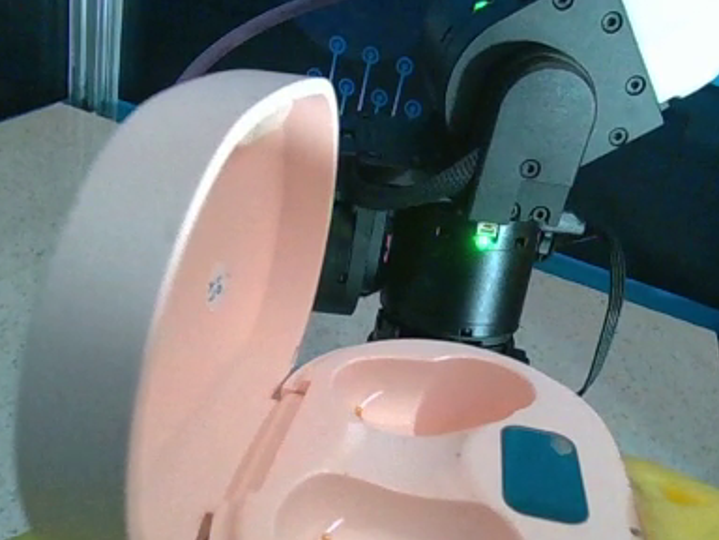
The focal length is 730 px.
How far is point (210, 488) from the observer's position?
0.07 metres

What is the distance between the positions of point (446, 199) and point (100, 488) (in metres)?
0.20

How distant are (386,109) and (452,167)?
0.52m

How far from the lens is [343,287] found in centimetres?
25.6

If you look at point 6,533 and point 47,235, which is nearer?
point 6,533

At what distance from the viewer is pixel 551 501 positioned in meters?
0.07

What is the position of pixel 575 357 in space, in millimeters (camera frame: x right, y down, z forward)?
(171, 68, 564)

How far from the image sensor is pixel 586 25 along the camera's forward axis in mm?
209

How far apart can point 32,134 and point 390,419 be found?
0.72m

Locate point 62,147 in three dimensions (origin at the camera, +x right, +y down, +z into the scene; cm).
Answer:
(-27.7, -11.6, 70.4)

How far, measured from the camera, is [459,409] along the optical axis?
0.09m

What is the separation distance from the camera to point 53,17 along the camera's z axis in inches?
30.18

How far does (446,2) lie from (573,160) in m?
0.08

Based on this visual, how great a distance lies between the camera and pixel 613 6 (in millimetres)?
206

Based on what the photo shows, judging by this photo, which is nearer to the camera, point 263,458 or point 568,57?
point 263,458

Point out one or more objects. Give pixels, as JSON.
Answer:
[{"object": "hinged lid", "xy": [180, 349]}]

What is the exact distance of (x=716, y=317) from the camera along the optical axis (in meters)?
0.69

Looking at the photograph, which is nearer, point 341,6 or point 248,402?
point 248,402
